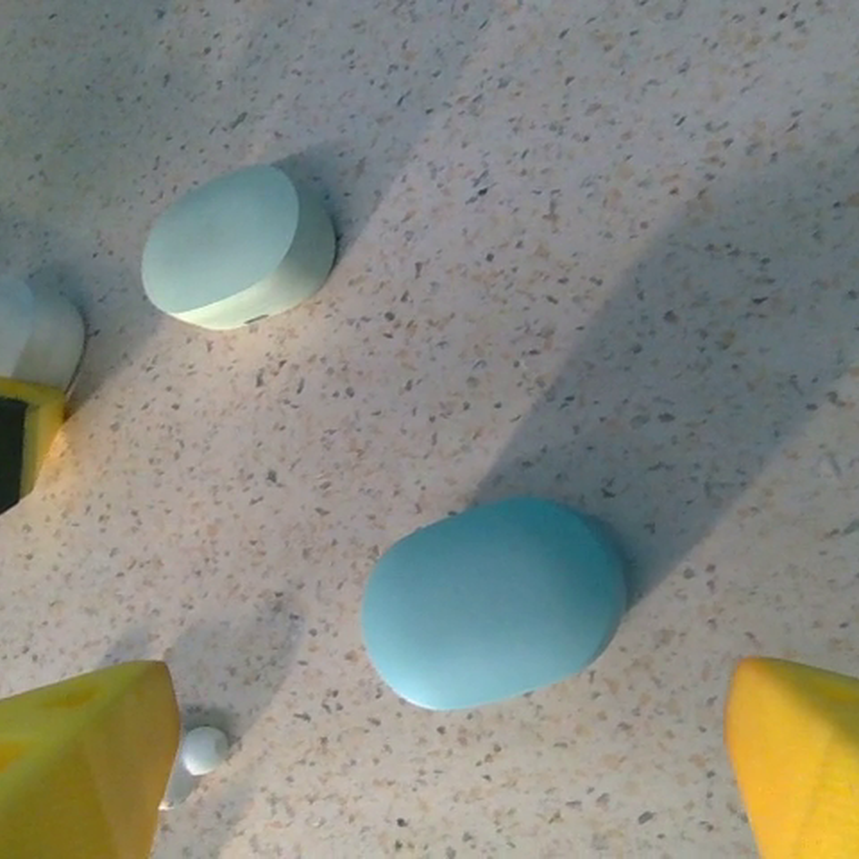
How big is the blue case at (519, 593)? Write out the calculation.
Real size ≈ 6.1 cm
Edges: (363, 645), (623, 559)
Size in pixels = sqrt((623 - 363)^2 + (645 - 559)^2) = 274 px
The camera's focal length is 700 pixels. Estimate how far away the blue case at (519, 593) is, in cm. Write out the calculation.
Distance from the camera = focal length * real size / size in pixels = 700 * 6.1 / 274 = 15.6 cm
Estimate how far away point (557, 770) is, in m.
0.160
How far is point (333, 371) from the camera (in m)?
0.207
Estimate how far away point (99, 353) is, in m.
0.252
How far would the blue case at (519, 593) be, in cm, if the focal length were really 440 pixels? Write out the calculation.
Distance from the camera = focal length * real size / size in pixels = 440 * 6.1 / 274 = 9.8 cm
